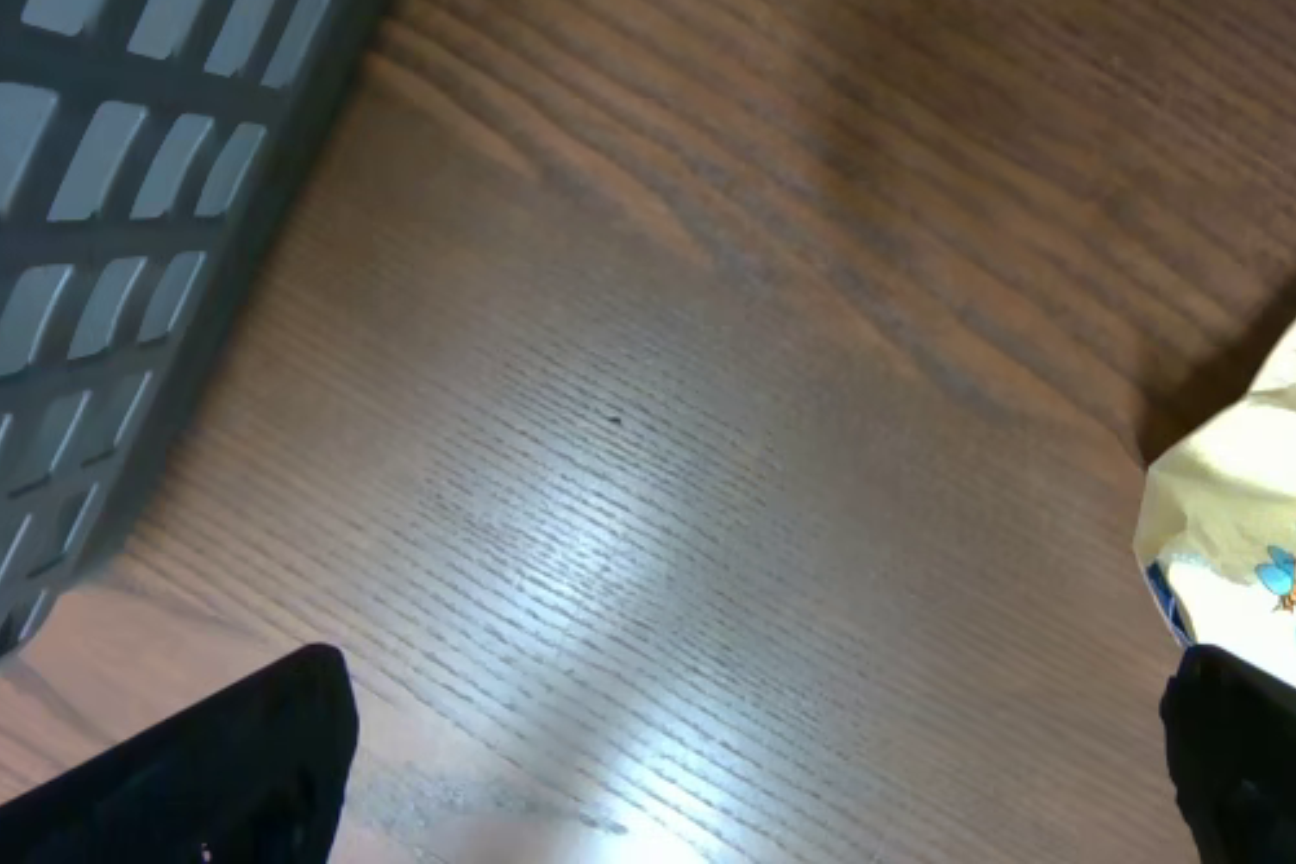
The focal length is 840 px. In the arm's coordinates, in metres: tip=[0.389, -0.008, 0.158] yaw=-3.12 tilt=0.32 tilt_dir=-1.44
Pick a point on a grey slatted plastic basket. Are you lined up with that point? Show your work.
Grey slatted plastic basket: pixel (138, 58)
Where the gripper would land: (767, 435)
Gap right in the picture ≈ -0.116 m
Gap up in the picture ≈ 0.087 m
Picture right, in the arm's axes = (cos(yaw), sin(yaw)) = (cos(-3.12), sin(-3.12)) = (-1.000, -0.022)
Picture up, in the arm's axes = (-sin(yaw), cos(yaw)) = (0.022, -1.000)
Move = gap right × picture right + gap up × picture up = -0.116 × (-1.000, -0.022) + 0.087 × (0.022, -1.000) = (0.118, -0.084) m
Goal = tip + move = (0.389, -0.008) + (0.118, -0.084) = (0.507, -0.092) m
Length of the move = √(0.118² + (-0.084)²) = 0.145 m
Lined up (within 0.02 m)? 0.145 ≥ 0.02, so no
